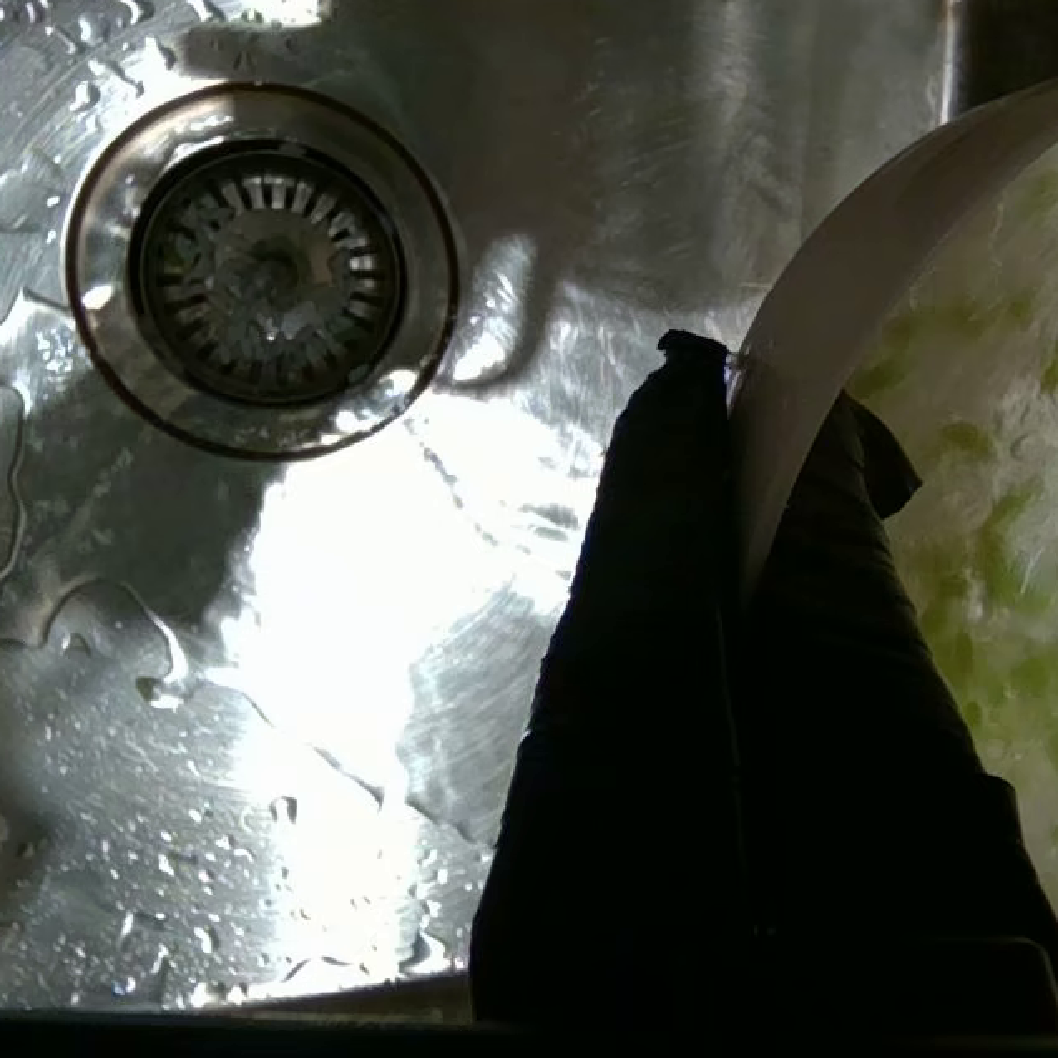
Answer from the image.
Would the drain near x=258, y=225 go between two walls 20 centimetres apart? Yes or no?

yes

